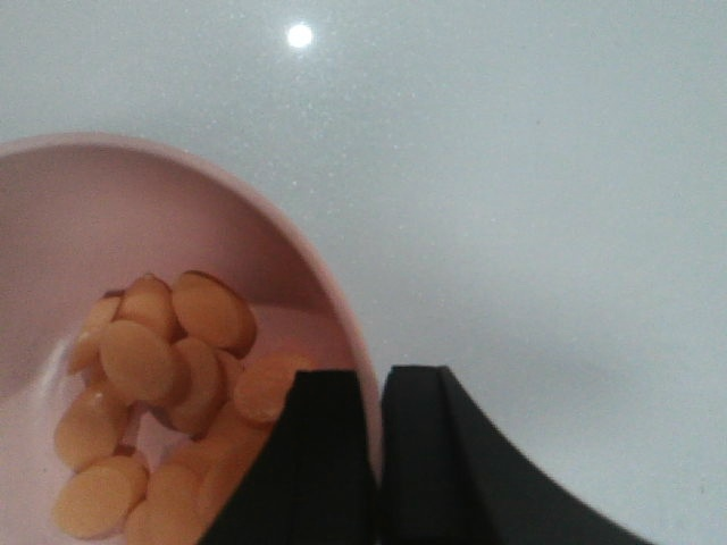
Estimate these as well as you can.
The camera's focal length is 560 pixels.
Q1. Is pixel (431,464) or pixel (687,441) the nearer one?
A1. Pixel (431,464)

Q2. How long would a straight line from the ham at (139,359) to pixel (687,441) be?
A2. 15.0 cm

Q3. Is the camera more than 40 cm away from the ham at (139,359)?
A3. No

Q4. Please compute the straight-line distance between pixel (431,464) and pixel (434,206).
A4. 9.8 cm

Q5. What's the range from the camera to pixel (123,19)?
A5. 19.0 cm

